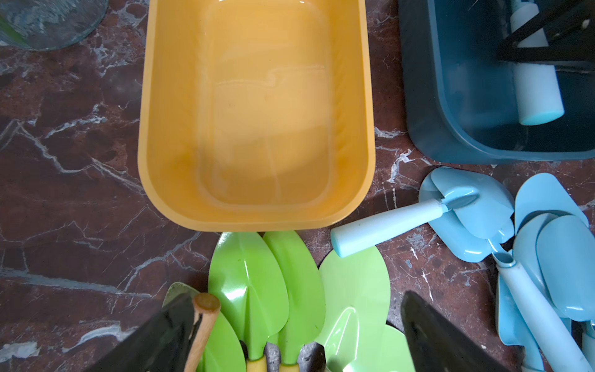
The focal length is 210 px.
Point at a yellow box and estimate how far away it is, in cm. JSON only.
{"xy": [257, 135], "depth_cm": 21.2}
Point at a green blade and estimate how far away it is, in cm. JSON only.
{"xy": [246, 283], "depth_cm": 18.8}
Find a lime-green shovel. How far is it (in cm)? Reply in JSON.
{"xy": [224, 354], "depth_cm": 17.6}
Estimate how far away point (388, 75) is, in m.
0.237
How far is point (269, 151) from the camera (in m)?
0.211
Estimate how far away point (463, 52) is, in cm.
24.5
